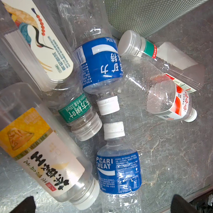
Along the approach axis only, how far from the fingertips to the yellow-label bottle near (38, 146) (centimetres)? The yellow-label bottle near (38, 146) is 4.9 cm ahead.
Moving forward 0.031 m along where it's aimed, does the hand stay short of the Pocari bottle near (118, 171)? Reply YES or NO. YES.
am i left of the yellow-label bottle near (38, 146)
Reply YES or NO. NO.
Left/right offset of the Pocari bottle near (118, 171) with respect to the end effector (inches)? 0.9 in right, approximately.
